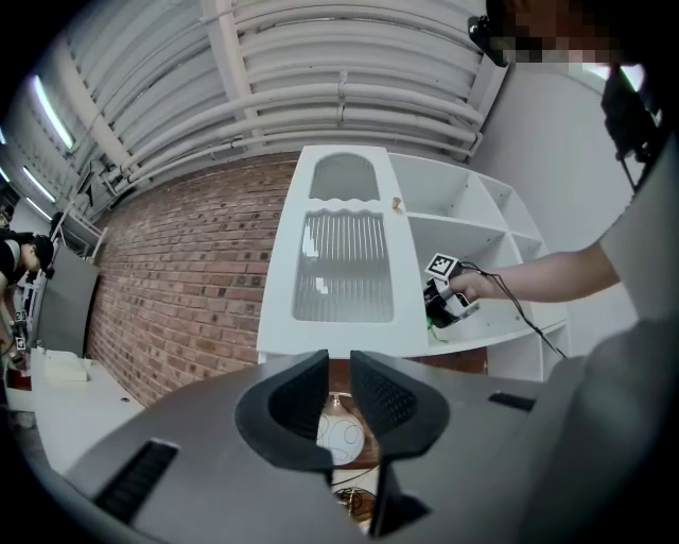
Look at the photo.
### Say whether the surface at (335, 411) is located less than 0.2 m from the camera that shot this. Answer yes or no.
no

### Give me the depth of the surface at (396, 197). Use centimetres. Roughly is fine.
35 cm

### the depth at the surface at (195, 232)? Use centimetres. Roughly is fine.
77 cm

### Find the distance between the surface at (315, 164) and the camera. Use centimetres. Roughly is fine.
45 cm

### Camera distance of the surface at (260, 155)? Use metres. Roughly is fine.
1.08 m

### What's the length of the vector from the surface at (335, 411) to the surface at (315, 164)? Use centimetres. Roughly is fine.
69 cm

